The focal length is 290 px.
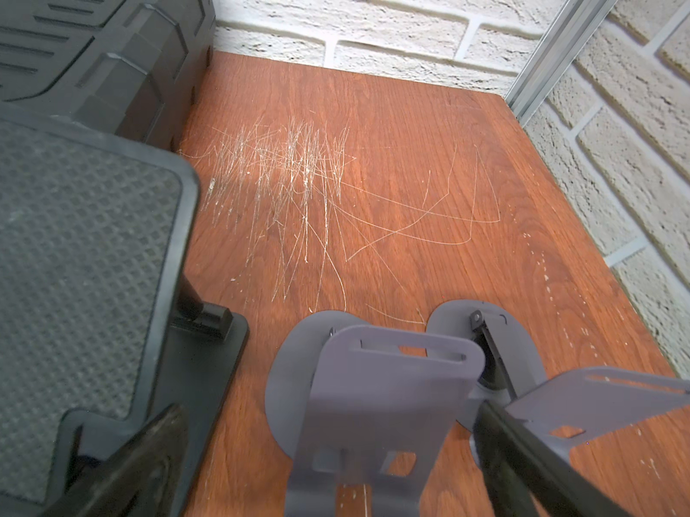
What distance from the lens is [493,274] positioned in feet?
0.825

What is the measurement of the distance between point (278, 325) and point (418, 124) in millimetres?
283

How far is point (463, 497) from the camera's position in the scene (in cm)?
17.0

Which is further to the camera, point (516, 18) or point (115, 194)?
point (516, 18)

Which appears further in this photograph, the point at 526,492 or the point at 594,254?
the point at 594,254

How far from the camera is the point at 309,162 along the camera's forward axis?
0.275 m

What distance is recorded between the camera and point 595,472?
0.190m

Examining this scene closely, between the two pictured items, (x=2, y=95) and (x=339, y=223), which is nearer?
(x=2, y=95)

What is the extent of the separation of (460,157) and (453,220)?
0.099m

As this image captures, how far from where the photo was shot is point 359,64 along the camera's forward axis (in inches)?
15.58

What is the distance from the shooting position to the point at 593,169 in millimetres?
363

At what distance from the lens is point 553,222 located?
0.304 metres

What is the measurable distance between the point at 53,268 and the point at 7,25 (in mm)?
205

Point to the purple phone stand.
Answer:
(390, 385)

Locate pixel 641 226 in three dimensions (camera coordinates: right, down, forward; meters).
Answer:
(0.308, -0.031, 0.316)

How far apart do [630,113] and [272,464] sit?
1.514 feet

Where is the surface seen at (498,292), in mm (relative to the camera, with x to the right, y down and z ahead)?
(124, 26, 242)

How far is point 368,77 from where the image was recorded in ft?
1.276
